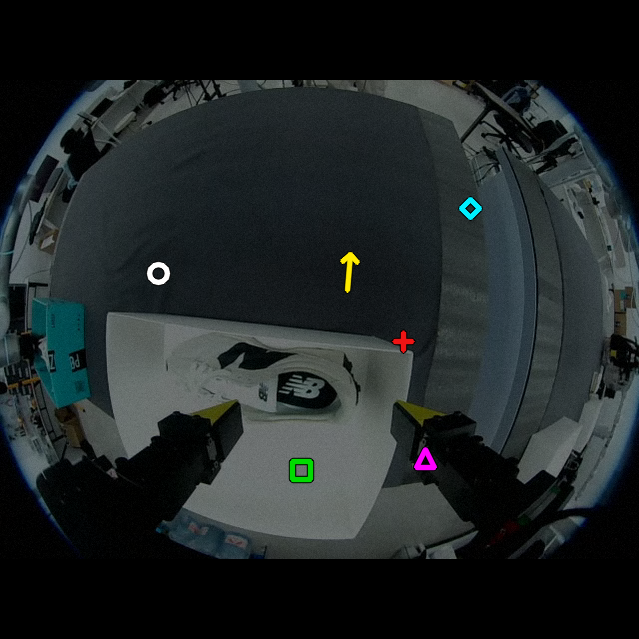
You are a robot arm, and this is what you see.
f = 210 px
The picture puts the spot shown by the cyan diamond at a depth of 31.3 centimeters.
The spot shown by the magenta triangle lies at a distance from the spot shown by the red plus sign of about 27.4 centimeters.
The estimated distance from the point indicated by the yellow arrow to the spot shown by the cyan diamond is 31.1 centimeters.
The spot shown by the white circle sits 31.4 centimeters from the camera.
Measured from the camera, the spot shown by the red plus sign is 32.0 centimeters away.
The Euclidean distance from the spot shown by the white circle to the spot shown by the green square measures 46.3 centimeters.
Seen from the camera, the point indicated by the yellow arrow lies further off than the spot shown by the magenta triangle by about 25.0 centimeters.
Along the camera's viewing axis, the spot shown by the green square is 32.2 centimeters out.
